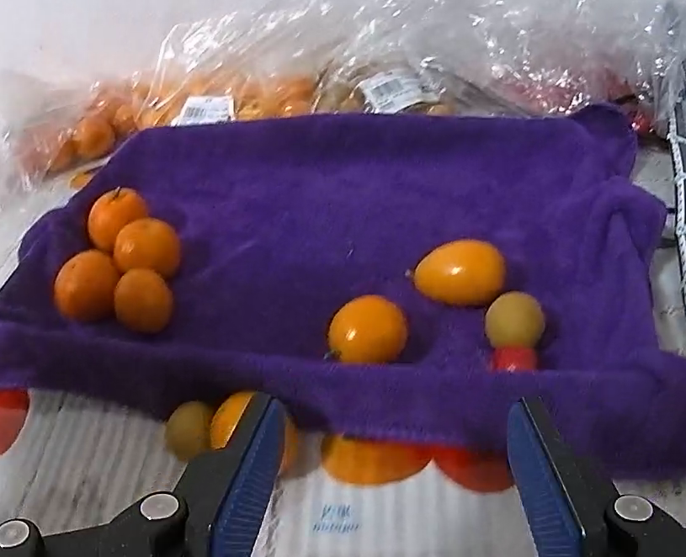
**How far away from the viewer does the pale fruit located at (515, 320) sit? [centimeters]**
20.7cm

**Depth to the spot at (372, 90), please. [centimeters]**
37.0cm

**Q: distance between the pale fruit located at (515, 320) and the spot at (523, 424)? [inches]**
4.4in

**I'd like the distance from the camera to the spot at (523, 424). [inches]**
4.0in

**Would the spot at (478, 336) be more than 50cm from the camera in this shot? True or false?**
false

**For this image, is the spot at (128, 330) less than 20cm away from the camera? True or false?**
false

